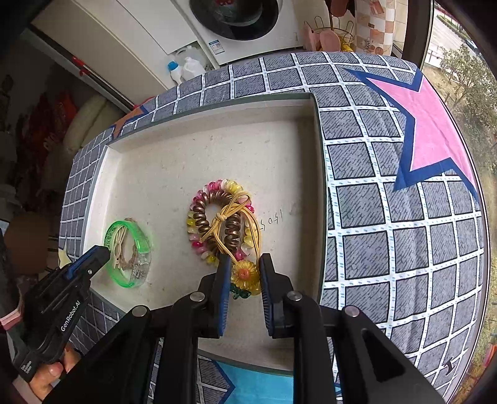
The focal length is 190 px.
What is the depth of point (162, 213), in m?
0.186
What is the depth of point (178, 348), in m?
0.047
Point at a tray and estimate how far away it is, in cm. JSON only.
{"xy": [264, 142], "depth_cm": 16.6}
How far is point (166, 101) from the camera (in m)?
0.240
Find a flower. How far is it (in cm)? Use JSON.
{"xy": [244, 272], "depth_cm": 13.2}
